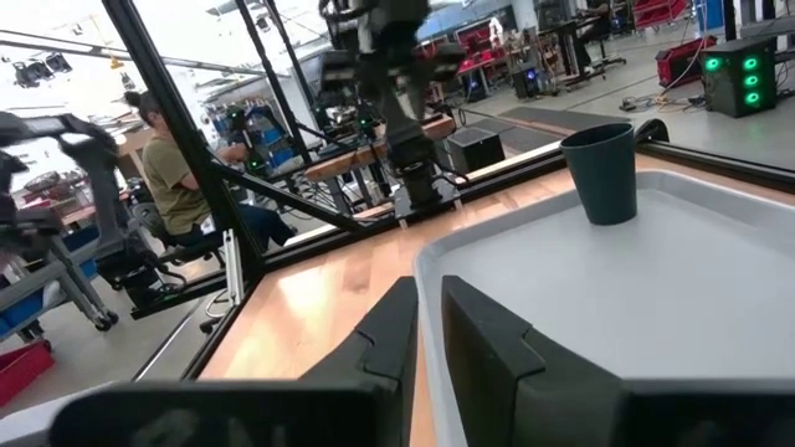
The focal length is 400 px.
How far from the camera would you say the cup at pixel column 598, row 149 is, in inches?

roughly 17.5 inches

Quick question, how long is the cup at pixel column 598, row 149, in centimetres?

roughly 12.2 centimetres

